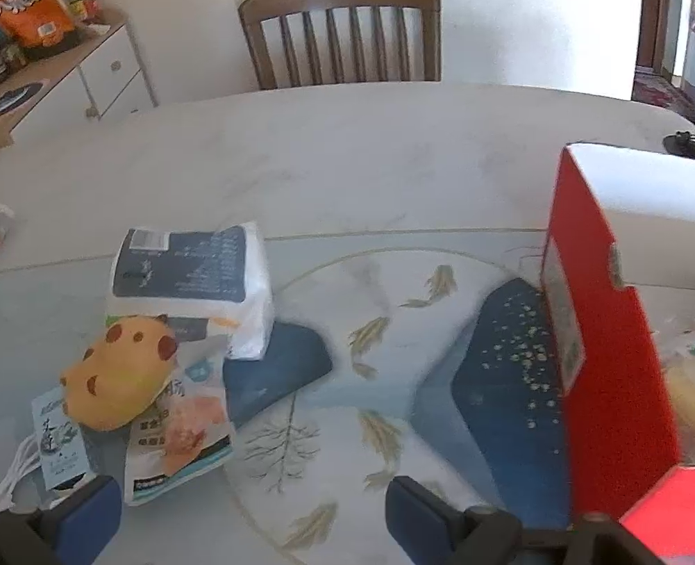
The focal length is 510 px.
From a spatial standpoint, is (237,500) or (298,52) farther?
(298,52)

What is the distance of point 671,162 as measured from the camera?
28.2 cm

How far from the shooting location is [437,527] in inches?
4.03

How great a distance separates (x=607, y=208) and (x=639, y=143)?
0.903ft

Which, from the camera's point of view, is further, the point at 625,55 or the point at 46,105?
the point at 625,55

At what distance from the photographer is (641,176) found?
292mm

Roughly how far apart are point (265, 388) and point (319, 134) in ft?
1.032

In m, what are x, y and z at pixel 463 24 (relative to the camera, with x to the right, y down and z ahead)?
(0.301, -0.628, 1.132)

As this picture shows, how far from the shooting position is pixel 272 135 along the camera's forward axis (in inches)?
21.29

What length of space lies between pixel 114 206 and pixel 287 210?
7.17 inches

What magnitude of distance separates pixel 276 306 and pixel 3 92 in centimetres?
85.8

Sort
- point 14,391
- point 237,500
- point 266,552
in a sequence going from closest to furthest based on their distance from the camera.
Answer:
point 266,552 → point 237,500 → point 14,391

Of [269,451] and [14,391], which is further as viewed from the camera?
[14,391]

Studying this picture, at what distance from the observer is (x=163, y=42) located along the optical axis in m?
1.147

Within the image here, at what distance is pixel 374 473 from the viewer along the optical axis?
0.263 metres

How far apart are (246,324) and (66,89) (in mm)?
793

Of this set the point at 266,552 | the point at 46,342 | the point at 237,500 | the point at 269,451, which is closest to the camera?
the point at 266,552

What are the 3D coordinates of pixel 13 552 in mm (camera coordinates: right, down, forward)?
(-53, 42, 62)

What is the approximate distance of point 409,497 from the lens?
0.387ft

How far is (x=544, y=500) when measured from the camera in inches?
9.64

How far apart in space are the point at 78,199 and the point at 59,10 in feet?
2.279

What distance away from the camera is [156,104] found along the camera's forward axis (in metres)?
1.268

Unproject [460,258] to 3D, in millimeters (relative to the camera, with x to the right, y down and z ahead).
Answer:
(84, -19, 381)
